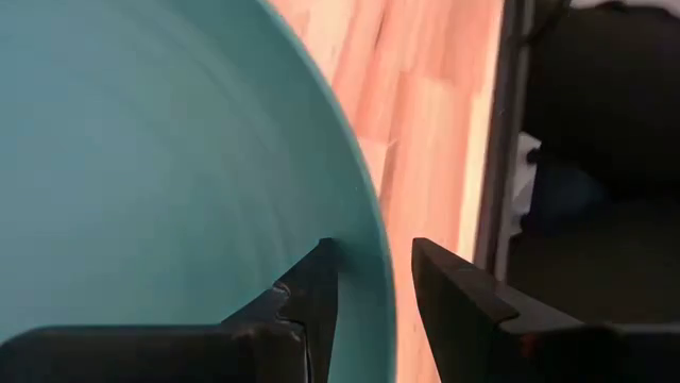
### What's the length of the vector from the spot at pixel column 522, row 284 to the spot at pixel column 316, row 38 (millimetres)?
393 mm

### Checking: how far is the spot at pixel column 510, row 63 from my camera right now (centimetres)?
18.5 cm

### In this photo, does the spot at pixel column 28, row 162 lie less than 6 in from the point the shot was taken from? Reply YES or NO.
YES

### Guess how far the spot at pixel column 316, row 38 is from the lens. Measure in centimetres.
14.4 cm

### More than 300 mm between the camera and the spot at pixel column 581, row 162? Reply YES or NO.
YES

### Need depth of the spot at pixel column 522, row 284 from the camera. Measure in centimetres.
41.3 cm

